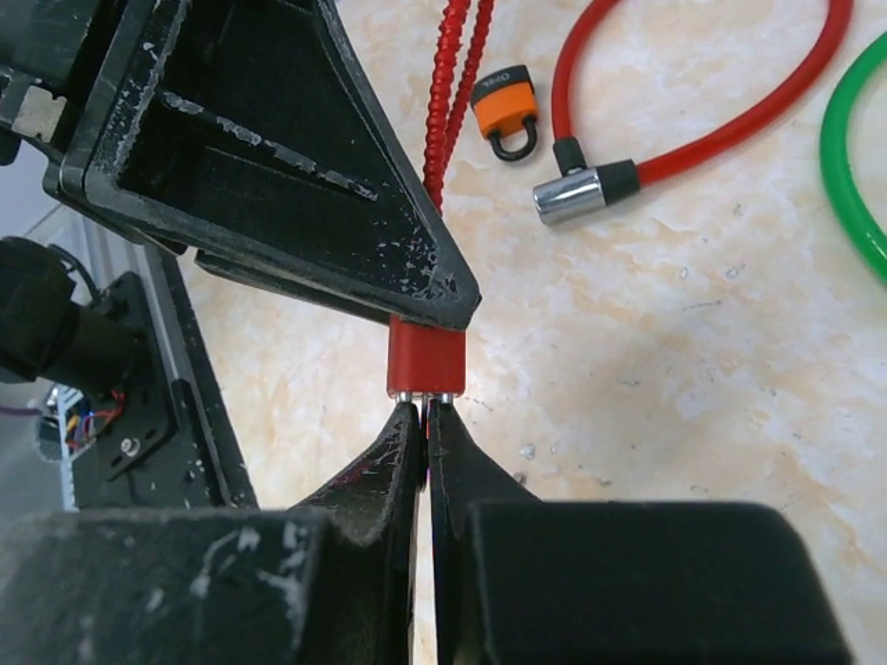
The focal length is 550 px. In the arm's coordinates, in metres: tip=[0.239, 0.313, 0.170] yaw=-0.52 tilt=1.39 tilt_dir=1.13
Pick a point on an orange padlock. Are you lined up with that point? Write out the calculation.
Orange padlock: at (503, 97)
Going straight down, the gripper lands at: (429, 410)
Error right in the picture ≈ -0.001 m
Error up in the picture ≈ 0.273 m
Picture right, in the arm's axes = (cos(yaw), sin(yaw)) = (cos(-0.52), sin(-0.52)) = (0.868, -0.497)
Picture up, in the arm's axes = (-sin(yaw), cos(yaw)) = (0.497, 0.868)
Move = error right · picture right + error up · picture up = -0.001 · (0.868, -0.497) + 0.273 · (0.497, 0.868) = (0.135, 0.237) m
Goal = tip + move = (0.239, 0.313) + (0.135, 0.237) = (0.374, 0.550) m
Distance to move = √(0.135² + 0.237²) = 0.273 m
Lined up (within 0.02 m)? 0.273 ≥ 0.02, so no
